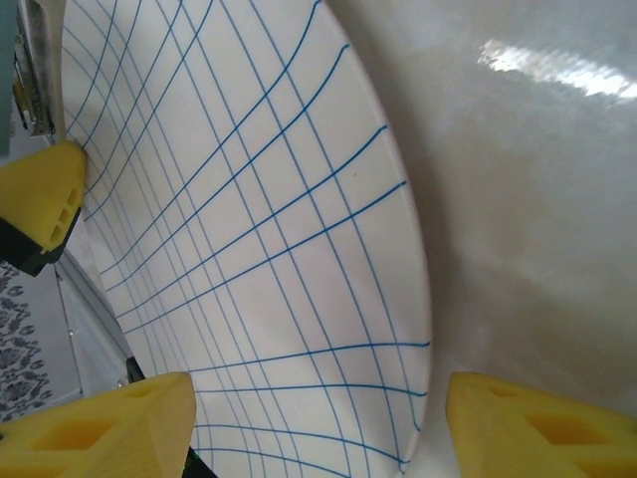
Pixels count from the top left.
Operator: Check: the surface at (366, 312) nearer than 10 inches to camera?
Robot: Yes.
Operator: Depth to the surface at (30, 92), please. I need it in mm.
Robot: 235 millimeters or so.
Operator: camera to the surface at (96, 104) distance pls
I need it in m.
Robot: Estimated at 0.220 meters.
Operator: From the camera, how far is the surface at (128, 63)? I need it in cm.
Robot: I'd say 18.2 centimeters.
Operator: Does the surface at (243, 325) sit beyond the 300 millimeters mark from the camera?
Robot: No.
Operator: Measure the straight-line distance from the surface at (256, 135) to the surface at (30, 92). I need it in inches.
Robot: I get 7.6 inches.
